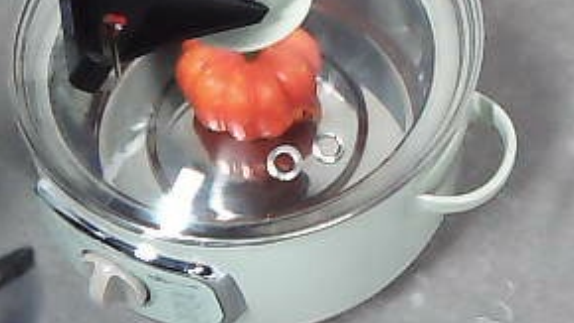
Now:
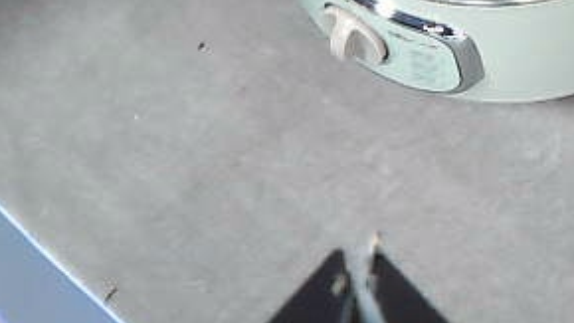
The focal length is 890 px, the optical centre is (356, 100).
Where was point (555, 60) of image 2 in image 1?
[304, 293]
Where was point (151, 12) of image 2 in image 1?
out of view
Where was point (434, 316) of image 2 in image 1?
on the gripper
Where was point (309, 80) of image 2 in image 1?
out of view
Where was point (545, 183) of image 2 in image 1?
out of view
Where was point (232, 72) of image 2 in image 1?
out of view
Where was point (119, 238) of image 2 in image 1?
out of view
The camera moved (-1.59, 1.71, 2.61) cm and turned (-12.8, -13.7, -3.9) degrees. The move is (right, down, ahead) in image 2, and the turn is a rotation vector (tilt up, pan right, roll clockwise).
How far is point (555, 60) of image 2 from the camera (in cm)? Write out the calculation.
Match in image 1: (304, 293)
Lens distortion: small
With the camera's turn undone = (304, 293) rotated by (12.8, 13.7, 3.9) degrees = (512, 95)
Shift in x = 512 - 555 = -43 px
Pixels from centre = 512 - 356 = 156 px
Depth = (focal length × move right - pixels from centre × move ahead) / shift = (890 × (-1.59) - 156 × 2.61) / (-43) = (-1415.1 - 407.16) / (-43) = -1822.26 / (-43) = 42.4 cm
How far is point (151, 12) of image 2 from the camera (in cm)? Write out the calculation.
Match in image 1: out of view, so can't triangulate
Depth ≈ 57.2 cm
